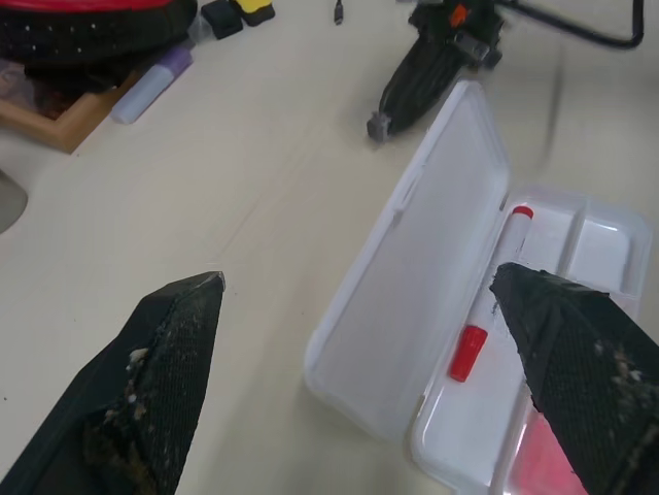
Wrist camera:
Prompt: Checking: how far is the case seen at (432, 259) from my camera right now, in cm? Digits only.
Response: 23.2

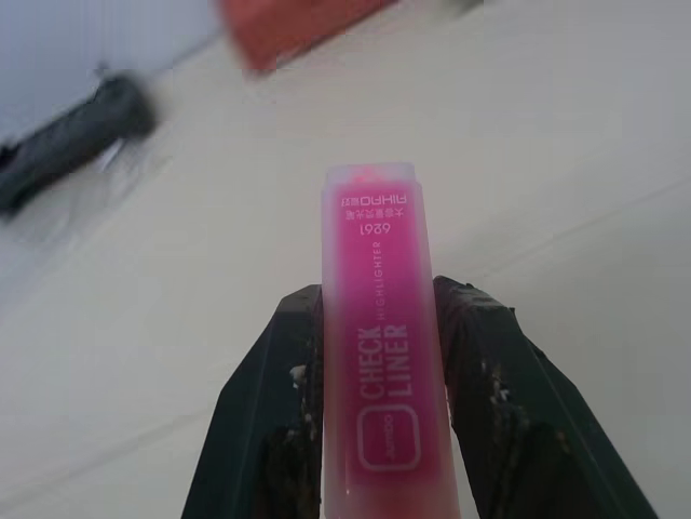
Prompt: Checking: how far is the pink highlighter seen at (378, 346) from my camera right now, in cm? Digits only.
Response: 8.5

